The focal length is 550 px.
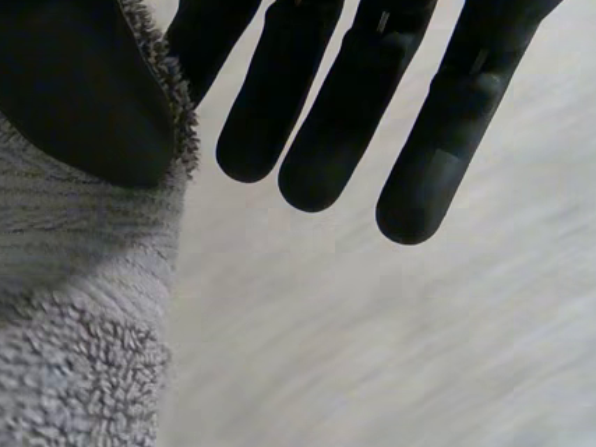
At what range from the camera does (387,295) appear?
23.24 inches

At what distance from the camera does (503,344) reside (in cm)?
62.8

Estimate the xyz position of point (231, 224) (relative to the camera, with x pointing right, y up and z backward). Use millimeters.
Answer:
(-67, -1, -545)

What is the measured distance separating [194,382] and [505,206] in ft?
1.292

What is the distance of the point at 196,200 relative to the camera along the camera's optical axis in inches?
21.13

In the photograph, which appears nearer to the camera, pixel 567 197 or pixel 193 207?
pixel 193 207

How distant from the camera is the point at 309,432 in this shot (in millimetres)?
552

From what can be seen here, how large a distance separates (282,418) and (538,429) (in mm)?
294

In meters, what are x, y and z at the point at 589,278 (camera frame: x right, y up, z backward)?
(0.336, -0.064, -0.671)

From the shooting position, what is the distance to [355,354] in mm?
574

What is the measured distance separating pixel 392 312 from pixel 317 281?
89 mm

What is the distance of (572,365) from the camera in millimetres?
653

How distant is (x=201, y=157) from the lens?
54.6 cm

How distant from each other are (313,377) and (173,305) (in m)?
0.159

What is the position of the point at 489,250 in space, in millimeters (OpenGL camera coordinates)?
(210, -30, -633)

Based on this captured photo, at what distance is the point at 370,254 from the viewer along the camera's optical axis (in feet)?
1.932

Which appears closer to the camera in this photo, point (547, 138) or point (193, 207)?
point (193, 207)

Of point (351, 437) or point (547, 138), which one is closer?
point (351, 437)

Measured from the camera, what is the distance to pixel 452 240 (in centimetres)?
62.0

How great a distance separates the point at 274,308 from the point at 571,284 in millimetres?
354

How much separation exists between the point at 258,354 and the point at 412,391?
0.171m
